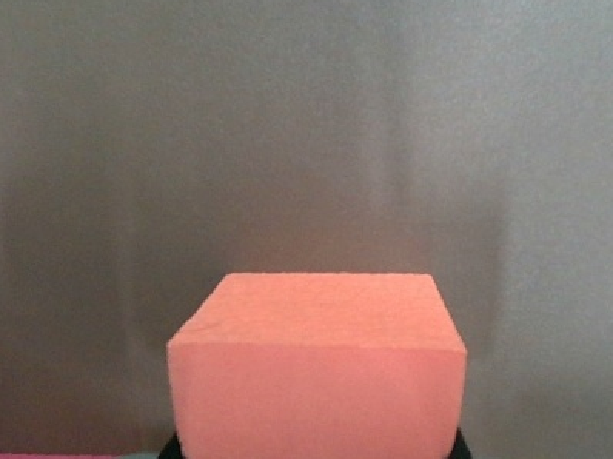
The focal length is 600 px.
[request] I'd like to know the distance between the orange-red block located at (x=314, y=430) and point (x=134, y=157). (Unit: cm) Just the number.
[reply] 9.6
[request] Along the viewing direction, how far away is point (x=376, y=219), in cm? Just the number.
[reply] 17.1
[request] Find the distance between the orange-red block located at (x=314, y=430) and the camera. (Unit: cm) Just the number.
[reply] 11.9
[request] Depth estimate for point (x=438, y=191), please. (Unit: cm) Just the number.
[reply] 16.7
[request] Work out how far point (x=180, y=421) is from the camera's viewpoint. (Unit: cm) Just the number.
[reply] 12.1
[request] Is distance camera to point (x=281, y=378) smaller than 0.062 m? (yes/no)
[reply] No.
